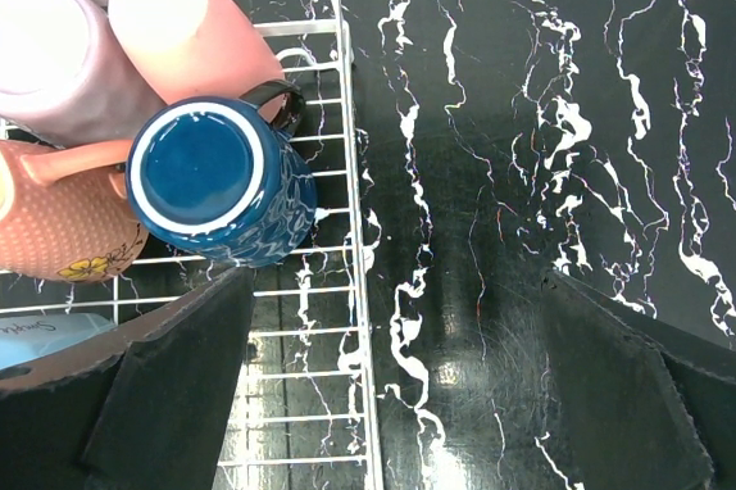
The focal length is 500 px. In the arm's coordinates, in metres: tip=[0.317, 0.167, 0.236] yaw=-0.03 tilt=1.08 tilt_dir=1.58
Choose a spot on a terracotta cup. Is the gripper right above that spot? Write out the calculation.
Terracotta cup: pixel (57, 217)
Where the gripper would land: (418, 307)
Offset right in the image ≈ -0.183 m
Offset up in the image ≈ 0.044 m
Image right, in the arm's axes = (cos(yaw), sin(yaw)) = (cos(-0.03), sin(-0.03)) = (1.000, -0.030)
Image up, in the arm's axes = (-sin(yaw), cos(yaw)) = (0.030, 1.000)
Move = offset right · image right + offset up · image up = -0.183 · (1.000, -0.030) + 0.044 · (0.030, 1.000) = (-0.182, 0.049) m
New position = tip + move = (0.317, 0.167) + (-0.182, 0.049) = (0.135, 0.216) m
Length of the move = √((-0.182)² + 0.049²) = 0.188 m
Lined up (within 0.02 m)? 0.188 ≥ 0.02, so no
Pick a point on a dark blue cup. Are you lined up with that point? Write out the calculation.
Dark blue cup: pixel (219, 186)
Where the gripper would land: (418, 307)
Offset right in the image ≈ -0.096 m
Offset up in the image ≈ 0.057 m
Image right, in the arm's axes = (cos(yaw), sin(yaw)) = (cos(-0.03), sin(-0.03)) = (1.000, -0.030)
Image up, in the arm's axes = (-sin(yaw), cos(yaw)) = (0.030, 1.000)
Move = offset right · image right + offset up · image up = -0.096 · (1.000, -0.030) + 0.057 · (0.030, 1.000) = (-0.094, 0.060) m
New position = tip + move = (0.317, 0.167) + (-0.094, 0.060) = (0.223, 0.227) m
Length of the move = √((-0.094)² + 0.060²) = 0.112 m
Lined up (within 0.02 m)? 0.112 ≥ 0.02, so no
